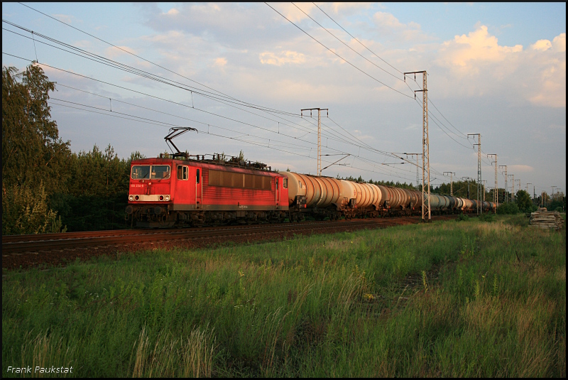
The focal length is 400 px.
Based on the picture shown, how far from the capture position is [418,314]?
18.1ft

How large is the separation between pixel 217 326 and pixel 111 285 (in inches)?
121

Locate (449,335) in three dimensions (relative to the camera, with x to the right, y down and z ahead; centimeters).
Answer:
(195, 172, 472)

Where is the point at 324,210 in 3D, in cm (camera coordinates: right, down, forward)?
(364, 184, 3562)

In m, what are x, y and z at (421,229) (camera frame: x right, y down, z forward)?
(8.66, 2.46, 25.17)

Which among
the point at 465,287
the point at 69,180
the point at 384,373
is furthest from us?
the point at 69,180

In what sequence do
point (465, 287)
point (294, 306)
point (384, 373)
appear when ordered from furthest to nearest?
point (465, 287)
point (294, 306)
point (384, 373)

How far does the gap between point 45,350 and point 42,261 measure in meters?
8.04

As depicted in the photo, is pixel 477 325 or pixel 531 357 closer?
pixel 531 357

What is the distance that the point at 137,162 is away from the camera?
2136 cm

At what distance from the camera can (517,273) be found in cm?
848

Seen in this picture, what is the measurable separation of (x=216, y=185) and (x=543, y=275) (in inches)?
687

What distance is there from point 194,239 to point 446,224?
69.8 feet

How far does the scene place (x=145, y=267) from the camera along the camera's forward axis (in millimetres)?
9797

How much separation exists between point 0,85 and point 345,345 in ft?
16.9

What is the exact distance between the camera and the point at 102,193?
135 feet

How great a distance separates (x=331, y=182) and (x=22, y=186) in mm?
23435

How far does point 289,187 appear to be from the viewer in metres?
30.7

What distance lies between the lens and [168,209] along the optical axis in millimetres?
20234

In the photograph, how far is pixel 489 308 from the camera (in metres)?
5.79

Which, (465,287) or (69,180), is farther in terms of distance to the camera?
(69,180)

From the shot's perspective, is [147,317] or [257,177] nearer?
[147,317]

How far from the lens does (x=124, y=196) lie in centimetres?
4072
